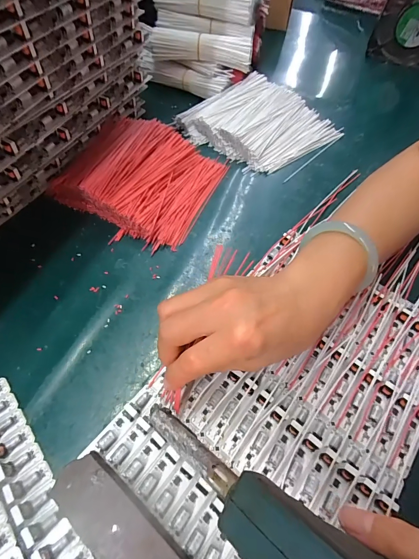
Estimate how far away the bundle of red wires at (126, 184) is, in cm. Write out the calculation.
Edge pixels: (71, 161), (184, 239)
Physical size ≈ 16.0 cm
Size in pixels = √((184 − 71)² + (239 − 161)²) = 137 px
Focal length ≈ 320 px
Depth = focal length × physical size / size in pixels = 320 × 16.0 / 137 = 37.4 cm
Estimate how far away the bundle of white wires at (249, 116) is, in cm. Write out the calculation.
Edge pixels: (175, 118), (342, 134)
Physical size ≈ 23.6 cm
Size in pixels = √((342 − 175)² + (134 − 118)²) = 168 px
Depth = focal length × physical size / size in pixels = 320 × 23.6 / 168 = 45.0 cm
